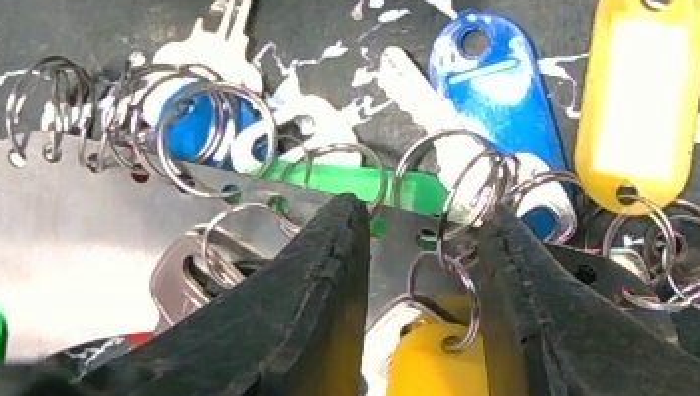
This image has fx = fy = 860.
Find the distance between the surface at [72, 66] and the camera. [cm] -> 20.1 centimeters.
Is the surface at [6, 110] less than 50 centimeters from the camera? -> Yep.
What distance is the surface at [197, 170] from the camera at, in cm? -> 17.5 centimeters.
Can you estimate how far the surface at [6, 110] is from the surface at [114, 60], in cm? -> 2.9 centimeters.
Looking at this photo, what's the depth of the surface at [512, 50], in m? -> 0.168 meters.
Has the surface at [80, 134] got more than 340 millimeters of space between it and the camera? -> Nope.
